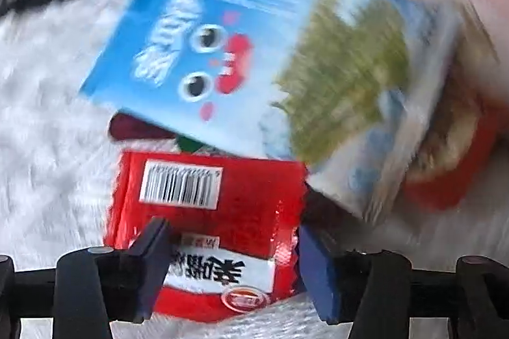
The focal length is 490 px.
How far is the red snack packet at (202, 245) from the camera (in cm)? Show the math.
True size ≈ 5.3 cm
Endpoints: (197, 320), (209, 156)
Size in pixels = √((209 − 197)² + (320 − 156)²) = 164 px
Depth = focal length × true size ÷ size in pixels = 490 × 5.3 ÷ 164 = 15.8 cm
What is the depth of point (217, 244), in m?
0.147
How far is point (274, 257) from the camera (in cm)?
14.5
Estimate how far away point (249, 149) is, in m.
0.168
